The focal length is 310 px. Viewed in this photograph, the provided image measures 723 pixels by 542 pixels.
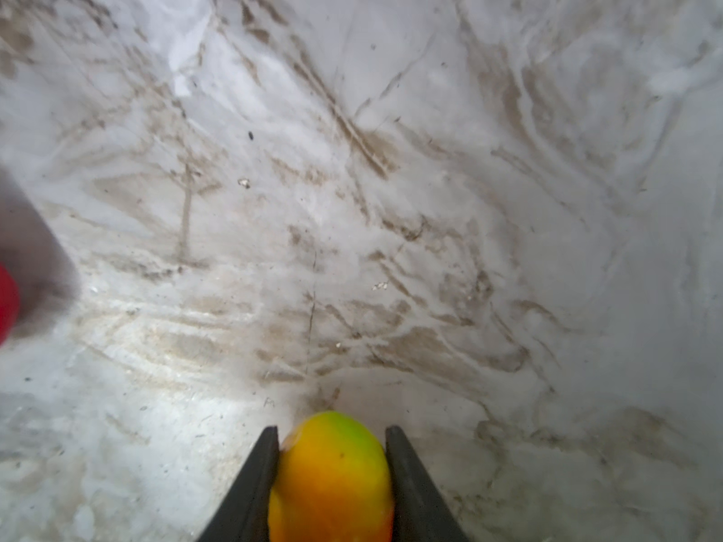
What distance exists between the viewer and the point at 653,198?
15.3 cm

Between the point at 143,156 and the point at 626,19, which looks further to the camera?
the point at 626,19

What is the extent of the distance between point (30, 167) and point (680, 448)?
0.994 ft

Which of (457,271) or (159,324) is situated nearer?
(159,324)

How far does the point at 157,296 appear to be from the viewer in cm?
10.4

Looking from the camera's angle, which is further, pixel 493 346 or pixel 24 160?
pixel 493 346

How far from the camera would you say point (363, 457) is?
0.266ft

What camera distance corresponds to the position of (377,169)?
12.0 centimetres

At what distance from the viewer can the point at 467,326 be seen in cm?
13.5

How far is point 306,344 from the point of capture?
0.12 meters

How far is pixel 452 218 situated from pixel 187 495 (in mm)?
146

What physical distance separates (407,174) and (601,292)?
10.5cm

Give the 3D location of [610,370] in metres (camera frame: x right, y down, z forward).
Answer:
(0.115, 0.044, 0.156)

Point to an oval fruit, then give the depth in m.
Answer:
(330, 480), 0.076 m

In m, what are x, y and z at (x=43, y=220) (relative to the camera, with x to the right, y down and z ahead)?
(-0.108, -0.016, 0.093)

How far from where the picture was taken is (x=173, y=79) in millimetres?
99

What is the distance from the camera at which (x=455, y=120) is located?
12.6cm

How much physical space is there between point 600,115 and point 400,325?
12.1 centimetres
